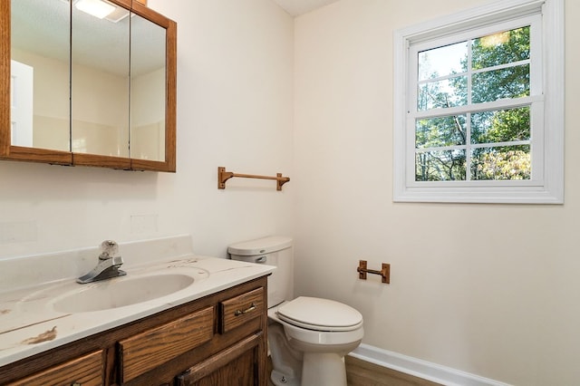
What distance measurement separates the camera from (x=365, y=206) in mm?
2061

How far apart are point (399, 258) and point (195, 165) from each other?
4.43 feet

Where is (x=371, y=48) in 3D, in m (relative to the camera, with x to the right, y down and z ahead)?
(0.54, -0.96, 2.04)

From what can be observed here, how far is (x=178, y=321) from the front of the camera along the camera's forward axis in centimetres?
90

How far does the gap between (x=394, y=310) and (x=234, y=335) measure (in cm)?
122

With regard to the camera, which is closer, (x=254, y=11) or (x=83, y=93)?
(x=83, y=93)

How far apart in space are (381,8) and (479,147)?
1085mm

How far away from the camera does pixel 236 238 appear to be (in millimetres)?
1847

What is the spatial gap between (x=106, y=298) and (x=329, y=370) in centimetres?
113

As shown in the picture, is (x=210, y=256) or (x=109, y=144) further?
(x=210, y=256)

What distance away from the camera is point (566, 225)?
1.50 metres

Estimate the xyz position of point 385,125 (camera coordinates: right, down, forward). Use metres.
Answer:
(0.62, -0.44, 1.99)

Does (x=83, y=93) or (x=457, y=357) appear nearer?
(x=83, y=93)

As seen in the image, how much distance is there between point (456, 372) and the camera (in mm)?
1735

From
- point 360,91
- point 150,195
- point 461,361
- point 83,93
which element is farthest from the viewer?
point 360,91

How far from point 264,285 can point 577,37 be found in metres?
1.89

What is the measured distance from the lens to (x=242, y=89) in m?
1.91

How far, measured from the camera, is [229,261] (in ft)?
4.62

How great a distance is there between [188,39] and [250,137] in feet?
2.12

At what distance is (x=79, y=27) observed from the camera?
1127 millimetres

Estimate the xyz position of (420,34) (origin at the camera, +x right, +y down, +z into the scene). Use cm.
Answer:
(81, -97, 189)

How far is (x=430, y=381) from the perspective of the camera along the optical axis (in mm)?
1780

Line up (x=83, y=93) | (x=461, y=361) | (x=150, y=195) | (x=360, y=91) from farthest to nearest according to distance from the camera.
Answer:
1. (x=360, y=91)
2. (x=461, y=361)
3. (x=150, y=195)
4. (x=83, y=93)
